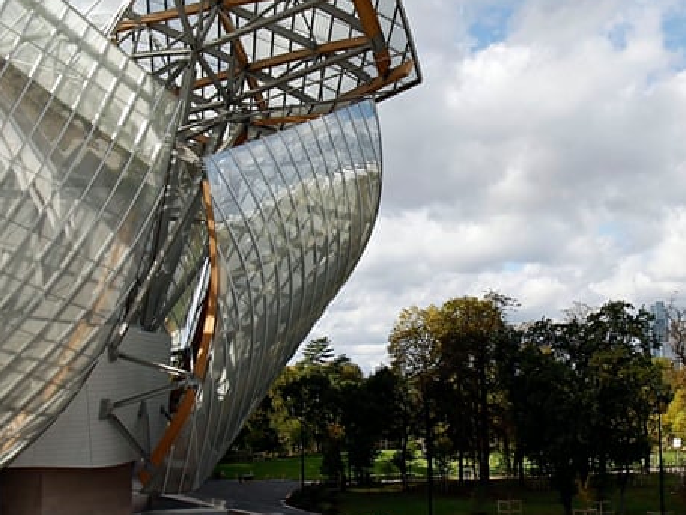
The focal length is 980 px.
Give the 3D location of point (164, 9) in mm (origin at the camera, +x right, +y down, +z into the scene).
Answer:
(-5881, -8277, 34256)

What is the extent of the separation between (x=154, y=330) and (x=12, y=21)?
1769 centimetres

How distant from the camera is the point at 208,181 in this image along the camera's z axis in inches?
1163

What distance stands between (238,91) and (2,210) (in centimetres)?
2111

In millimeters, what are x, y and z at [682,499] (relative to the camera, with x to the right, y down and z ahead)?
(18497, 13159, 51168)

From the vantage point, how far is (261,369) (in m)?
33.7

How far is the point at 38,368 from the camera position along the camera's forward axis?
23.0 metres

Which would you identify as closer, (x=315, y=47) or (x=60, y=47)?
(x=60, y=47)

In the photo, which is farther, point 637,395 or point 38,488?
point 637,395

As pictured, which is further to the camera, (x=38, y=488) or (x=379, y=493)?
(x=379, y=493)

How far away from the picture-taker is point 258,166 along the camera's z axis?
30951 millimetres

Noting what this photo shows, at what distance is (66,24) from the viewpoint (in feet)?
67.3

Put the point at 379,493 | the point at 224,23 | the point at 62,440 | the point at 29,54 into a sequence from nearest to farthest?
the point at 29,54, the point at 62,440, the point at 224,23, the point at 379,493

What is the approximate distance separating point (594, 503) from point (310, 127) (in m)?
27.6

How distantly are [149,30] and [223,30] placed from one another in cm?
378

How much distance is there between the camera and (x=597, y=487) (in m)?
50.0

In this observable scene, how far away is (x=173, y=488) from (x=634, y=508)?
1084 inches

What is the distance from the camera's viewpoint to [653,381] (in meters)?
47.0

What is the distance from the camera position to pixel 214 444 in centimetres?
3364

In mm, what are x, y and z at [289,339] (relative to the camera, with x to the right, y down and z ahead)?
(-1835, 2964, 35267)

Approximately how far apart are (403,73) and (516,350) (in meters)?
26.8

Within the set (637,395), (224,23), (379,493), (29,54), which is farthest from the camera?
(379,493)

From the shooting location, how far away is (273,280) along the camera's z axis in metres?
32.0
